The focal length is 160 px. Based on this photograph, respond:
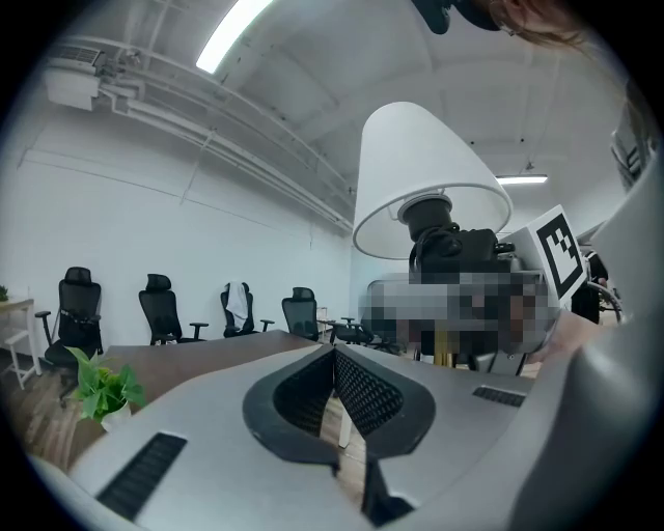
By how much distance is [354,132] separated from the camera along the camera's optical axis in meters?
2.217

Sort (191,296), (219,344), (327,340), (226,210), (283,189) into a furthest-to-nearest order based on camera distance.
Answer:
(327,340)
(283,189)
(226,210)
(191,296)
(219,344)

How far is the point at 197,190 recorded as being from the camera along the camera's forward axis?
1.619 metres

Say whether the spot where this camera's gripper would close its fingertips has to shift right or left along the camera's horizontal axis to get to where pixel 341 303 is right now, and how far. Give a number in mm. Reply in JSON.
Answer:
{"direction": "right", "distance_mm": 280}

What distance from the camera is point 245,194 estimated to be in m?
2.224

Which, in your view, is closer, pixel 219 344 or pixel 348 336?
pixel 219 344

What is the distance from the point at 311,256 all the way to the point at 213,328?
2.271 meters

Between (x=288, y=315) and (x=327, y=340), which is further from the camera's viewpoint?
(x=327, y=340)

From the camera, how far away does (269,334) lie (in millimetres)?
1164

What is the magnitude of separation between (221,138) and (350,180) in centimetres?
287.7

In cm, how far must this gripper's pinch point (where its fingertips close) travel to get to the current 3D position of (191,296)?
228.3

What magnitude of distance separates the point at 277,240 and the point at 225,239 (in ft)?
2.996

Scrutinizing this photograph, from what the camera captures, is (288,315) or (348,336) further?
(348,336)

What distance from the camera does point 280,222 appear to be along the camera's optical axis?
277.8 cm

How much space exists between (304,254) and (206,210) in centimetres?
192.9

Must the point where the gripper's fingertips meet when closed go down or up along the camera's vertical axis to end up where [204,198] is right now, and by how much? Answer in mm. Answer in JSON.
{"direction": "up", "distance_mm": 1016}

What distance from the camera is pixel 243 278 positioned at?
7.055ft

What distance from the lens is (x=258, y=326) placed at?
2.257 metres

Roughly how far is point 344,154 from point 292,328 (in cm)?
325.7

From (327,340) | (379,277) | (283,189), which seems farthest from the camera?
(379,277)

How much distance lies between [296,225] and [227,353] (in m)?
2.736

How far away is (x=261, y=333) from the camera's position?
1.168 meters

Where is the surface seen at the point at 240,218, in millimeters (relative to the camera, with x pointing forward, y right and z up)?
(2156, -1394, 771)

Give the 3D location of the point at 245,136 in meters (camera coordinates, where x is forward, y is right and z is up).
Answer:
(1.950, -1.419, 2.192)

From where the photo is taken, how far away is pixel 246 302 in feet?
6.846

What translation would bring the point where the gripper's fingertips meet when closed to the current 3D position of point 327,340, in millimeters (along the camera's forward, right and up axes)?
(3039, -89, -1480)

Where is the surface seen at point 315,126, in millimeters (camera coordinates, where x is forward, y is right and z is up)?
(2091, -255, 2390)
